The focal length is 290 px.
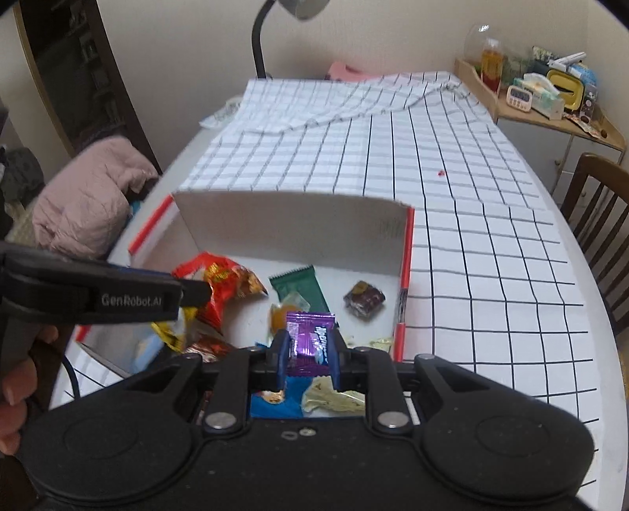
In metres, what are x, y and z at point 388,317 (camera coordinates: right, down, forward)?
(0.086, 0.054, 0.306)

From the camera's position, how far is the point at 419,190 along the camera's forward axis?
0.433m

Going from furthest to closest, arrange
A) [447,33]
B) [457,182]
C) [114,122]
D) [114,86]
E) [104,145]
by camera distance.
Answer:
1. [114,122]
2. [114,86]
3. [104,145]
4. [447,33]
5. [457,182]

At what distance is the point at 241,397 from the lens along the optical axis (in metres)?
0.066

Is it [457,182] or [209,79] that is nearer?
[457,182]

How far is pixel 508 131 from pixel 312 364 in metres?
0.805

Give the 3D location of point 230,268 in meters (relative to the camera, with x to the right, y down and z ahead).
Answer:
(-0.082, 0.001, 0.305)

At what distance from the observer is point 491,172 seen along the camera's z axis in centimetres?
44.5

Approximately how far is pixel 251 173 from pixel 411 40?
0.743m

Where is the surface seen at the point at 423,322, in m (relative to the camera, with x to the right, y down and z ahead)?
(0.125, 0.059, 0.297)

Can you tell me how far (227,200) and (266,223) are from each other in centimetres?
5.3

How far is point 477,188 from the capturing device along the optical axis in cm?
42.1

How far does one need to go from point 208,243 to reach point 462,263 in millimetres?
337

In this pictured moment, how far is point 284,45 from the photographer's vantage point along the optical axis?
77.5 cm

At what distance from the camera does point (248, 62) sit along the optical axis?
822mm

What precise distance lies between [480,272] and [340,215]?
195 mm

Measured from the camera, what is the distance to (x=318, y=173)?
0.493m

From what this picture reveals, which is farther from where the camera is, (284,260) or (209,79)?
(209,79)

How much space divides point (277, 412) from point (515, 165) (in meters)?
0.594

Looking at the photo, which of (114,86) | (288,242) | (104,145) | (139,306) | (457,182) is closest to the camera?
(139,306)

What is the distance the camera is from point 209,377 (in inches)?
3.42

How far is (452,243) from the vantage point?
1.172ft

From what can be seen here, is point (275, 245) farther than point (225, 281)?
Yes
